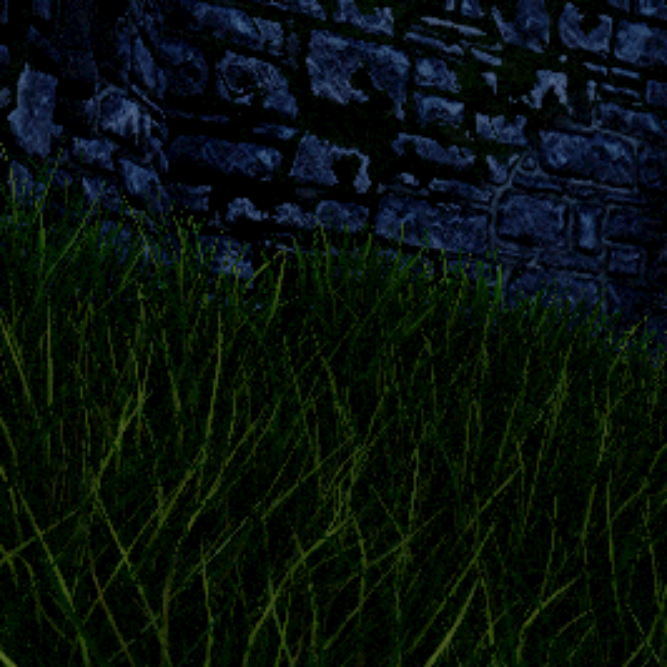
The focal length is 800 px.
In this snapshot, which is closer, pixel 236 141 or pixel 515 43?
pixel 236 141

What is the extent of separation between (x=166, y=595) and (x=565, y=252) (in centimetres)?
793

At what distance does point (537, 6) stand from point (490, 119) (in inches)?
57.9

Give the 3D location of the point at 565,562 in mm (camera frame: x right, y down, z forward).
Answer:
(622, 602, 2118)

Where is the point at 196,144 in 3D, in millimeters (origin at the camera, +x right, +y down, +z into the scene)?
(-1224, -1756, 7373)

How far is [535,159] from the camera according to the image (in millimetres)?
8635

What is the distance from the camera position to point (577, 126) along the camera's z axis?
348 inches

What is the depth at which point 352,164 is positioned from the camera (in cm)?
790

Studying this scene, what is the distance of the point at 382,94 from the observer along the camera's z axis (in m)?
8.00

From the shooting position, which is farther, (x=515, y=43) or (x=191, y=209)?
(x=515, y=43)

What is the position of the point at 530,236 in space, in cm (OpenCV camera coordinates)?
(218, -108, 862)

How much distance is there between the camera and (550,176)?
871 cm

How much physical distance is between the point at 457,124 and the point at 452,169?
49 centimetres

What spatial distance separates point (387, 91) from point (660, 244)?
150 inches

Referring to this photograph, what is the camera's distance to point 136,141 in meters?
6.24

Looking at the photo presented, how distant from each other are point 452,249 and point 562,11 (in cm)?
311

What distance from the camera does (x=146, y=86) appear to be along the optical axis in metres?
6.38

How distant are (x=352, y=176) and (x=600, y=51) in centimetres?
352

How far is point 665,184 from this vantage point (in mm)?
9275

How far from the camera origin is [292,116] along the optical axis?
7680mm
